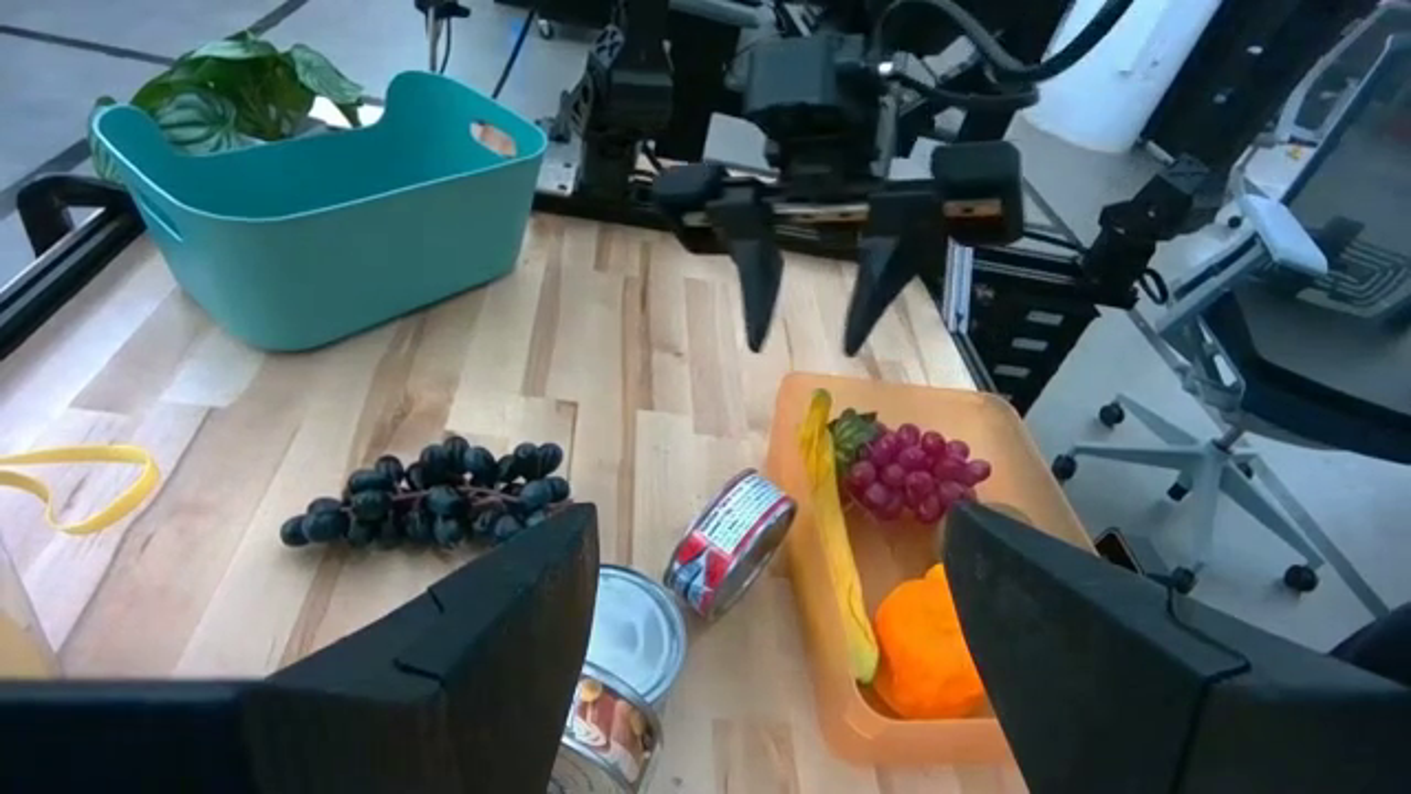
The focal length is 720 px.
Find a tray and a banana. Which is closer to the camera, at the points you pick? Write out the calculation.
Tray: pixel (869, 737), depth ~ 35.6 cm
Banana: pixel (816, 440), depth ~ 46.0 cm
Depths: 35.6 < 46.0
Answer: tray
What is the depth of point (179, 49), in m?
2.806
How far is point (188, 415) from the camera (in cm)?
44.8
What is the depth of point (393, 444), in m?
0.469
